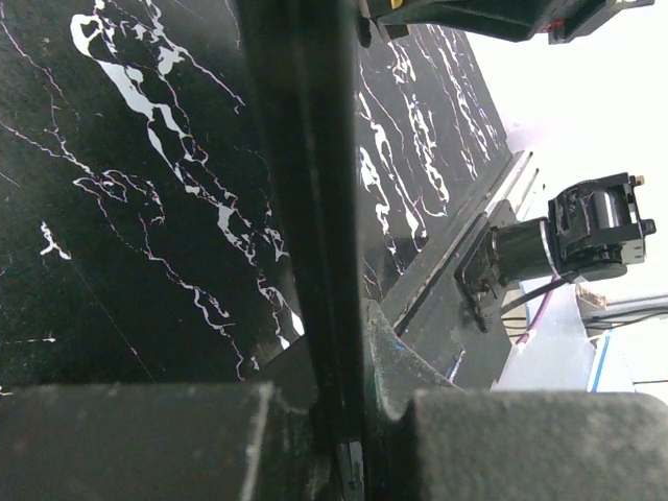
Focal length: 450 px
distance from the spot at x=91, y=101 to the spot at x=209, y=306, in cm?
Looks like 10 cm.

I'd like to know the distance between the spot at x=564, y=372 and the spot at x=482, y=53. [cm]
46 cm

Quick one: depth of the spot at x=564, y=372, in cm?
Somewhere near 59 cm.

